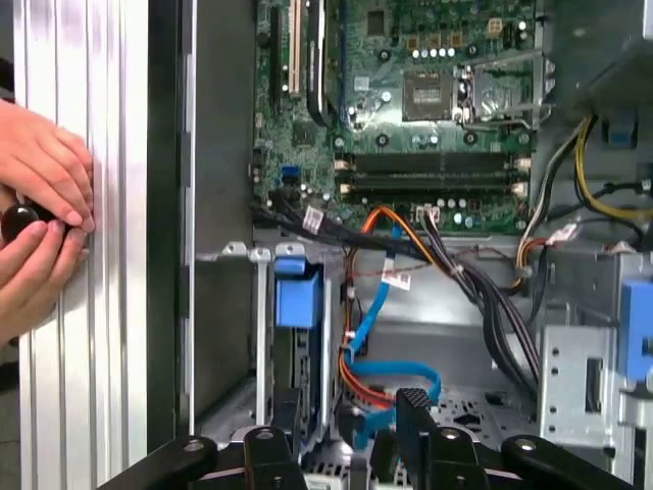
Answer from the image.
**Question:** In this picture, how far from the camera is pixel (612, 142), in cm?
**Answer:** 33.4

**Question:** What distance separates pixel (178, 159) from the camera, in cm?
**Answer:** 23.1

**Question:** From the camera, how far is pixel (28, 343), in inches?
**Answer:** 18.2

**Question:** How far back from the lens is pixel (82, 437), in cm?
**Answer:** 45.3

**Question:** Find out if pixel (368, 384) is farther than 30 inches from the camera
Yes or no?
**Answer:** no

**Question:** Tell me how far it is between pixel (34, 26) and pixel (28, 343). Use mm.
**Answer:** 361

